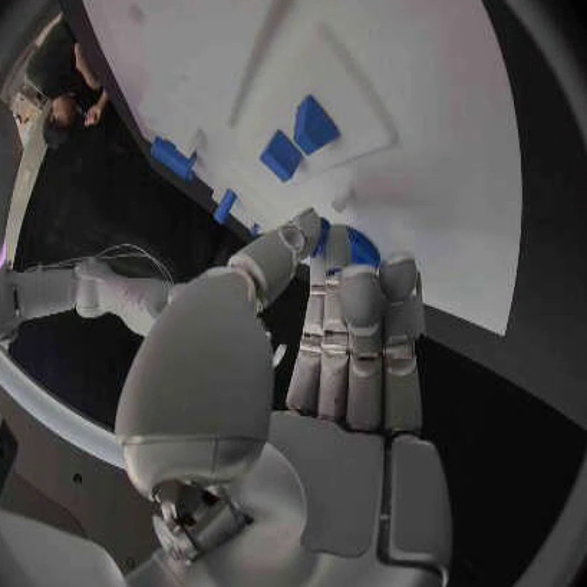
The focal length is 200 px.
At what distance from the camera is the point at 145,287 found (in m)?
0.377

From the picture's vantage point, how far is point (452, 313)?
0.175 metres

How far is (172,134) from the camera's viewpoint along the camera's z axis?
0.173 m

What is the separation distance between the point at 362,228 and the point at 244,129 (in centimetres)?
12.0

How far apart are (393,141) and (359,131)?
17 mm

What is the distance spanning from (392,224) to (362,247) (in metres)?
0.040

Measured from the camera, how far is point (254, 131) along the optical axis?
12.7cm

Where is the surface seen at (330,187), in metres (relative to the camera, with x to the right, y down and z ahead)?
(0.030, -0.067, 0.147)

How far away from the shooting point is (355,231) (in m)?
0.178

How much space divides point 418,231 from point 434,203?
3.2 centimetres

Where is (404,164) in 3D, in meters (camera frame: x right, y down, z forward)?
(0.058, -0.054, 0.087)

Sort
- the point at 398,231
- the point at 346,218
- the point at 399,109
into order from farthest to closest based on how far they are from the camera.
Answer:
1. the point at 346,218
2. the point at 398,231
3. the point at 399,109

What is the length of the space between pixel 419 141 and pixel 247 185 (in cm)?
19.2

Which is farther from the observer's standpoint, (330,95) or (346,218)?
(346,218)

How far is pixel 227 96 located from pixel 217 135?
0.068 m

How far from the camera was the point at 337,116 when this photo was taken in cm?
8.0

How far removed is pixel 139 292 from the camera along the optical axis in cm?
37.0

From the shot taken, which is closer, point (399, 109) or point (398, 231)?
point (399, 109)

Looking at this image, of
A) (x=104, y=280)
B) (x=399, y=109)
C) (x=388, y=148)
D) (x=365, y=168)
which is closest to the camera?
(x=399, y=109)

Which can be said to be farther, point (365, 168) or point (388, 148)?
point (365, 168)

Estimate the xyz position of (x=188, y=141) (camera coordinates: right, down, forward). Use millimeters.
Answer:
(-112, -135, 172)

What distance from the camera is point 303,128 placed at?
0.247 feet

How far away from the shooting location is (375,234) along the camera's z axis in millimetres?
165
